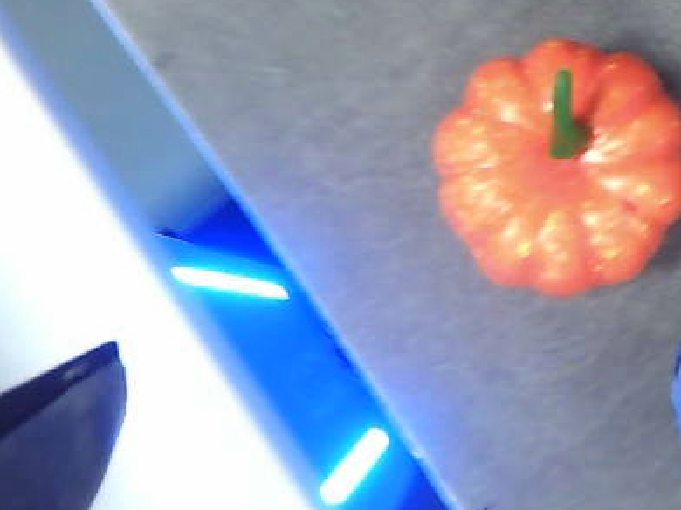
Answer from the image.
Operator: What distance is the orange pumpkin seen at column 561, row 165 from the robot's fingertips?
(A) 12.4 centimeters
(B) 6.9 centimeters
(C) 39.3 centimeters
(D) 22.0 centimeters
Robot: A
